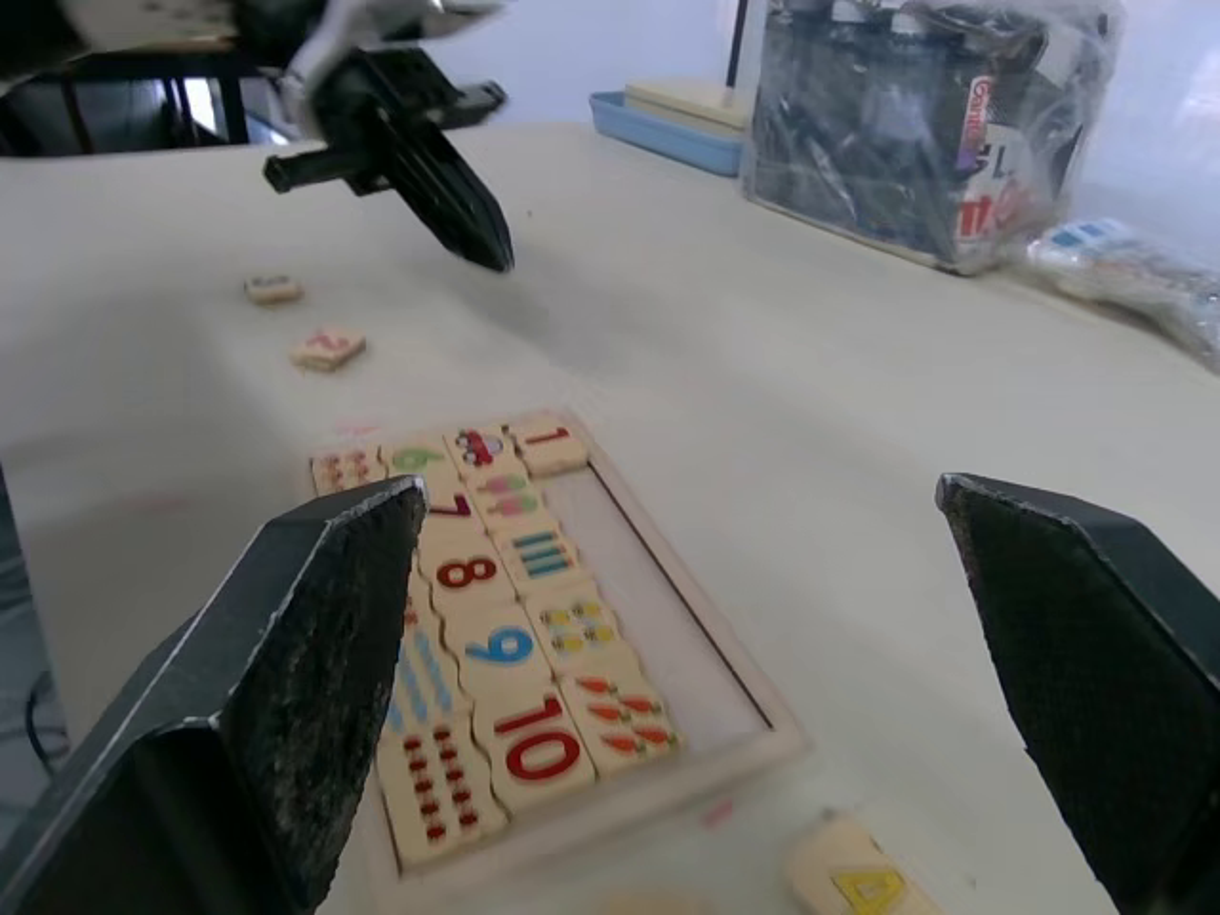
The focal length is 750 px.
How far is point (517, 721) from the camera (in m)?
0.22
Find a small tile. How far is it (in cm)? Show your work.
Pixel: (527, 734)
Endpoints: (511, 692), (551, 799)
Size in pixels = sqrt((551 - 511)^2 + (799 - 692)^2) = 114 px
Real size: about 3.5 cm
Depth = focal length * real size / size in pixels = 750 * 3.5 / 114 = 23.0 cm
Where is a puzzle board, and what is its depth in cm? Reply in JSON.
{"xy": [578, 694], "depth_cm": 22.9}
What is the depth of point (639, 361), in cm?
40.9
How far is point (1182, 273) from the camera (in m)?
0.49
